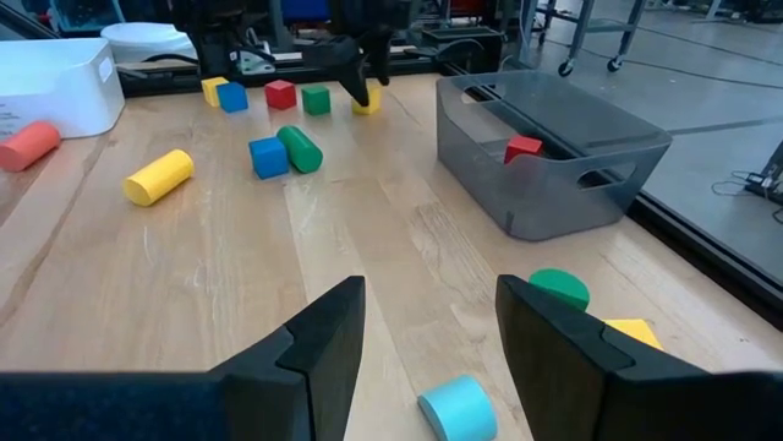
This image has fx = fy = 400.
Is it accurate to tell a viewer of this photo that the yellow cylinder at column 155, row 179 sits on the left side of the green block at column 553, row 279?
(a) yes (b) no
(a) yes
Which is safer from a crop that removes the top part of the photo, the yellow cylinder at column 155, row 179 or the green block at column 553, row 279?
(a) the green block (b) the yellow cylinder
(a) the green block
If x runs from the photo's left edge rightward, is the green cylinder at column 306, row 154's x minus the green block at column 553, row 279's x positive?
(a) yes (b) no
(b) no
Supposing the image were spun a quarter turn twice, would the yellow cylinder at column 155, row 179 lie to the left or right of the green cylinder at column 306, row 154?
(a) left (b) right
(b) right
